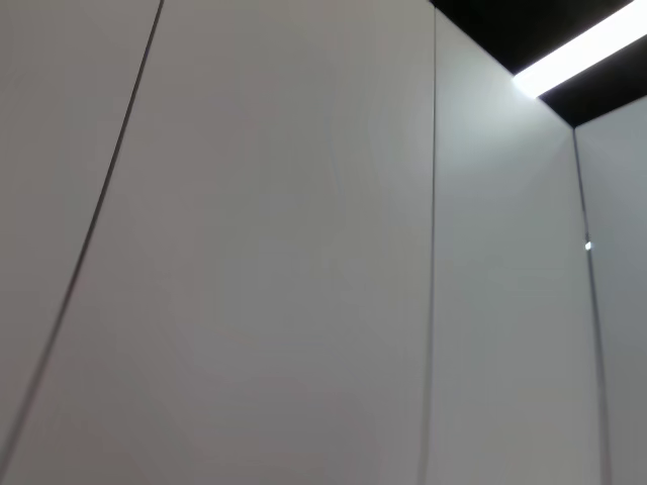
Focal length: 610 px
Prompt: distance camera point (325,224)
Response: ~59.8 cm

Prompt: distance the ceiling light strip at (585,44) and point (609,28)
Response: ~3.9 cm

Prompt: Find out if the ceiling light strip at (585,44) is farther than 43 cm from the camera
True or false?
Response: true

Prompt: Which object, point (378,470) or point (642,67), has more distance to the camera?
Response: point (642,67)

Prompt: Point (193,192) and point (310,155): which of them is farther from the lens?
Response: point (310,155)

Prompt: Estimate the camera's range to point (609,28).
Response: ~90.6 cm

